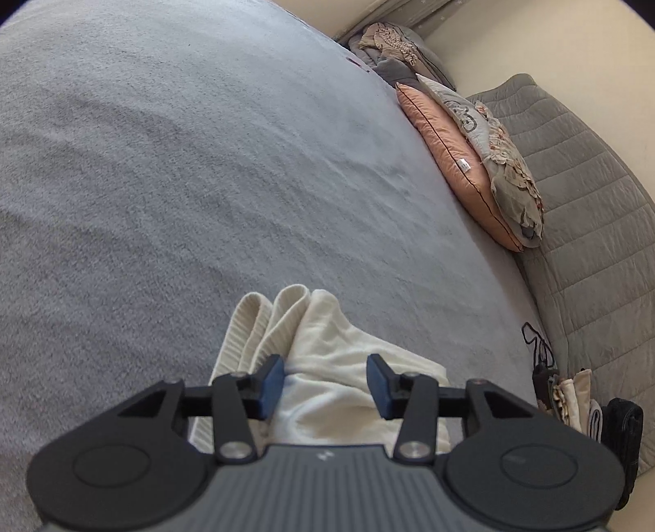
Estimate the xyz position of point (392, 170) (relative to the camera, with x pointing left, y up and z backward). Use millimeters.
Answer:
(-115, 200, -489)

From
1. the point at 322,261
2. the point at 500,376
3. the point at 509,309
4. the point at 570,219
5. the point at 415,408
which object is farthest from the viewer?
the point at 570,219

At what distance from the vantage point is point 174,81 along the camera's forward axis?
0.226 metres

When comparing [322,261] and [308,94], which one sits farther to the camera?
[308,94]

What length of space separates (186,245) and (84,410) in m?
0.111

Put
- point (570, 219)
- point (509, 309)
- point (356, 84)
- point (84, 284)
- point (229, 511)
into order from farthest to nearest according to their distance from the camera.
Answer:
point (570, 219) → point (356, 84) → point (509, 309) → point (84, 284) → point (229, 511)

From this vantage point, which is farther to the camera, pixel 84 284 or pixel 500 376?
pixel 500 376

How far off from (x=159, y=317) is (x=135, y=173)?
101mm

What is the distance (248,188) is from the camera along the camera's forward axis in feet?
0.756

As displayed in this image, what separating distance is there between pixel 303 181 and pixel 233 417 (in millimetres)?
252

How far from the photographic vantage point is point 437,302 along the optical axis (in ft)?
1.181

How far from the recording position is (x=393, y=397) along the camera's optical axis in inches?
3.72

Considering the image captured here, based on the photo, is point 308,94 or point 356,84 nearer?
point 308,94

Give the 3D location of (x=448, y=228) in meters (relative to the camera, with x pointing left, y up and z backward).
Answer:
(-0.230, 0.110, -0.535)

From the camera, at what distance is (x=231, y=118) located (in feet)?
0.849

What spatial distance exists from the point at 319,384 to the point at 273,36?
715 millimetres

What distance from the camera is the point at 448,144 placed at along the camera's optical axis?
0.746 metres

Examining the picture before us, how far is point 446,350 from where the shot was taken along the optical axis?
1.065 ft

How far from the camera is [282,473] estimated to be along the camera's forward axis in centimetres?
5.4

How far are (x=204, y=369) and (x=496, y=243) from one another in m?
0.934

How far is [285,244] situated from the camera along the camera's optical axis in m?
0.231

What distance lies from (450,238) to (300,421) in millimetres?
485

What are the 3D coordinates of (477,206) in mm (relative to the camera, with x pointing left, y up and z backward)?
(-390, 207, -695)
